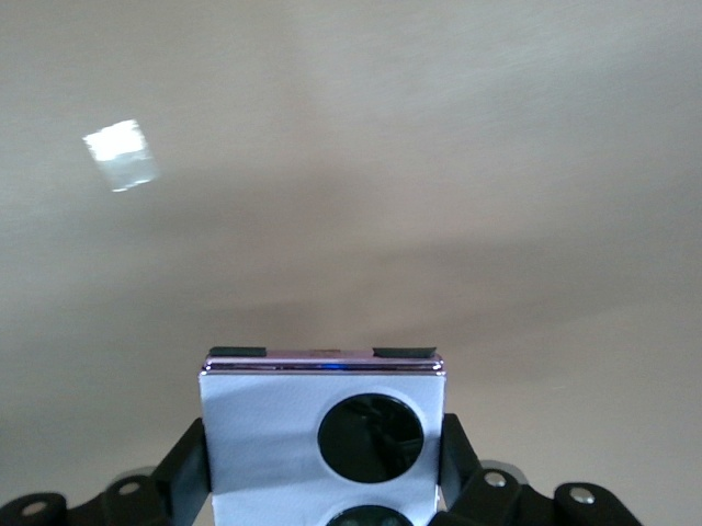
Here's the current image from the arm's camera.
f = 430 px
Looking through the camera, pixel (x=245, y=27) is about 19.7 centimeters away.
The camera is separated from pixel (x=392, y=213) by 22.6 centimeters.
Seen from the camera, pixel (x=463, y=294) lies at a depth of 24.1 centimeters.
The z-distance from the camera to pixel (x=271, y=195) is 22.1 centimeters.
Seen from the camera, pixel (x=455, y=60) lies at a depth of 20.4 centimeters.
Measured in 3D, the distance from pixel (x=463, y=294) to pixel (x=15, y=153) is 24.3 centimeters.
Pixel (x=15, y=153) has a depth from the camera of 21.0 centimeters.
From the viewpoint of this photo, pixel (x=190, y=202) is 22.0 centimeters away.
